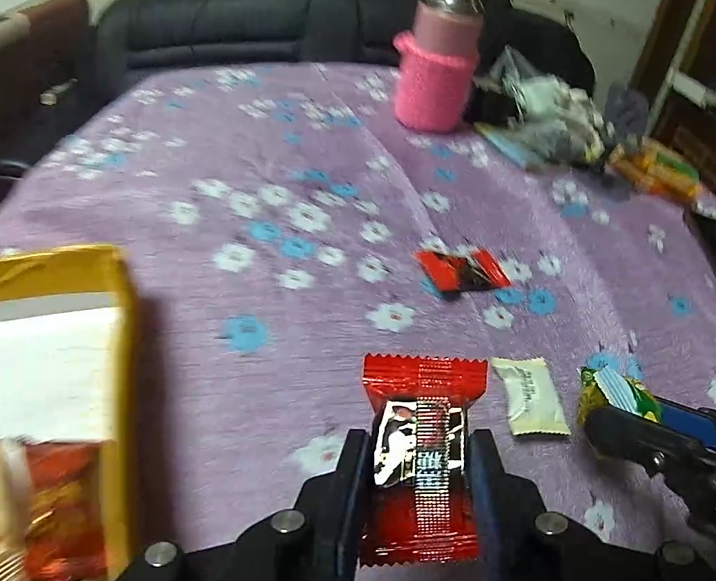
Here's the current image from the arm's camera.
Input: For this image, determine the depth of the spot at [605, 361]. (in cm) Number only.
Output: 24.0
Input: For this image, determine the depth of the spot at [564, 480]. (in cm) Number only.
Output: 18.3
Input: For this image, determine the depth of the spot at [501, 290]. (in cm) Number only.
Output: 27.9
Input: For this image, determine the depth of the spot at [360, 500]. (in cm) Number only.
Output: 8.7
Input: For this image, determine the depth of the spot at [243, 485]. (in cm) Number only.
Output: 17.2
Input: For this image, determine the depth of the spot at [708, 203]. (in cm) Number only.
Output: 44.1
